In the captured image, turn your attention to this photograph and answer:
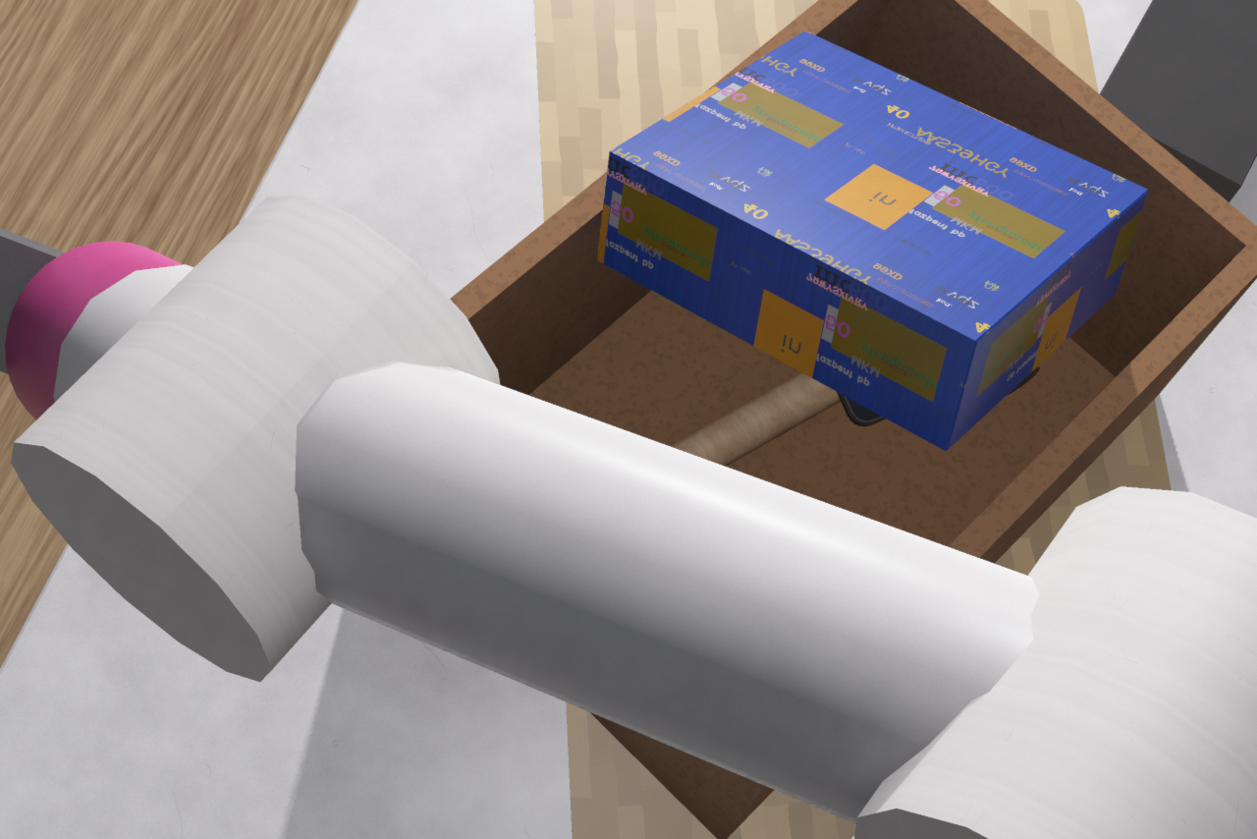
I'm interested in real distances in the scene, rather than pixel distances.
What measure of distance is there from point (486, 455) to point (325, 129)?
71.8 cm

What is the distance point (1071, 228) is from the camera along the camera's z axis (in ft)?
3.083

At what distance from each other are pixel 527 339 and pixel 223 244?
49.4 centimetres

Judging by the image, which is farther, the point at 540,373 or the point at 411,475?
the point at 540,373

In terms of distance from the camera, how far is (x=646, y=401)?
113.9cm

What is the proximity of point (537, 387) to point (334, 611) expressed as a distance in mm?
171

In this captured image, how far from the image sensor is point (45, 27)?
217.6 centimetres

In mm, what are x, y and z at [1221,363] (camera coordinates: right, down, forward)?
(350, -33, 1205)

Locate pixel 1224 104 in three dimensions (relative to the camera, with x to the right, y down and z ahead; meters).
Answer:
(0.363, -0.192, 1.243)

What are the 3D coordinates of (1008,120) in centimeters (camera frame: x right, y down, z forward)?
(20.6, -16.2, 110.8)

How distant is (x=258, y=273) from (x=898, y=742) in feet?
0.688

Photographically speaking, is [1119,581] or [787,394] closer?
[1119,581]

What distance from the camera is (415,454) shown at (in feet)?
1.682

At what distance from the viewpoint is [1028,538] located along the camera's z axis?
1.138 meters

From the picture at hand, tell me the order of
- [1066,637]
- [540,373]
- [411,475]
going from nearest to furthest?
1. [1066,637]
2. [411,475]
3. [540,373]

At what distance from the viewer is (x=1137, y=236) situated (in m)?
1.092

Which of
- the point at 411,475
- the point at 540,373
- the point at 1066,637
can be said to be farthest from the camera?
the point at 540,373

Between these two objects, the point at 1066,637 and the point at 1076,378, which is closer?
the point at 1066,637

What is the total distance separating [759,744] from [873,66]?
61.7 cm

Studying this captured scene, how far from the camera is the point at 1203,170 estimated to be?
122.4 centimetres

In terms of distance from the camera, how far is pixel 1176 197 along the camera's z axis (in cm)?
105.0

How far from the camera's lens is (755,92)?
100.2 centimetres

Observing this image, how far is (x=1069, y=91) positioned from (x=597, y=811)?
44.5 centimetres
